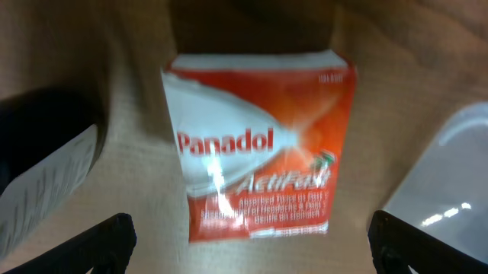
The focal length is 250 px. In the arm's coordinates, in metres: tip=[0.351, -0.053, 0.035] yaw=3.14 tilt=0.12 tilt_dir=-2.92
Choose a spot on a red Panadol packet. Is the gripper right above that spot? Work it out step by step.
Red Panadol packet: at (260, 106)
Going straight down, the gripper lands at: (240, 201)
Error right in the picture ≈ 0.007 m
Error up in the picture ≈ 0.043 m
Picture right, in the arm's axes = (cos(yaw), sin(yaw)) = (cos(3.14), sin(3.14)) = (-1.000, 0.002)
Picture up, in the arm's axes = (-sin(yaw), cos(yaw)) = (-0.002, -1.000)
Move = error right × picture right + error up × picture up = 0.007 × (-1.000, 0.002) + 0.043 × (-0.002, -1.000) = (-0.007, -0.043) m
New position = tip + move = (0.351, -0.053) + (-0.007, -0.043) = (0.344, -0.096) m
Length of the move = √((-0.007)² + (-0.043)²) = 0.044 m
Lined up (within 0.02 m)? 0.044 ≥ 0.02, so no
